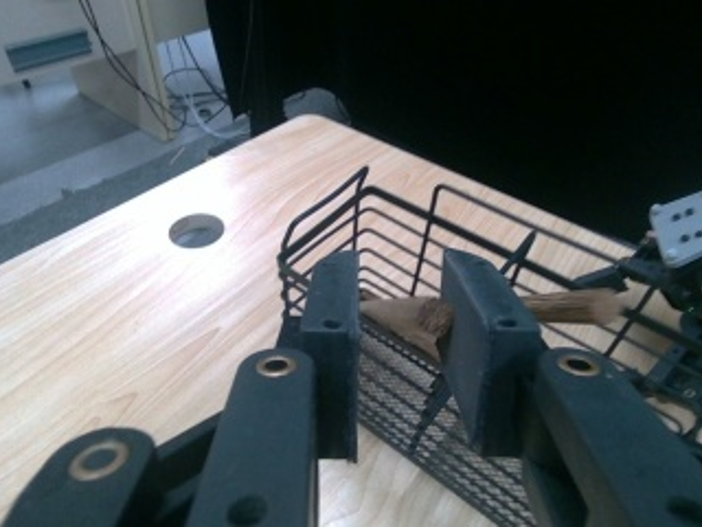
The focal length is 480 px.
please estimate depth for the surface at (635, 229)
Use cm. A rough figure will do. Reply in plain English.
Measured from the camera, the surface at (635, 229) is 114 centimeters away.

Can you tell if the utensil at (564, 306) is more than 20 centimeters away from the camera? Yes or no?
no

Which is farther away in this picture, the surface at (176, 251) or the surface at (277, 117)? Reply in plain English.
Of the surface at (176, 251) and the surface at (277, 117), the one sitting further away is the surface at (277, 117).

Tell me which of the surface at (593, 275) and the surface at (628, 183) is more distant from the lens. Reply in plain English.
Of the surface at (593, 275) and the surface at (628, 183), the one farther from the camera is the surface at (628, 183).

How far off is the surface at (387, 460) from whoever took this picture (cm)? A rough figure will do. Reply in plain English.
The depth at the surface at (387, 460) is 29 centimeters.

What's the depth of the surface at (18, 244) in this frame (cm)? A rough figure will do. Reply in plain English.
The estimated depth of the surface at (18, 244) from the camera is 126 centimeters.

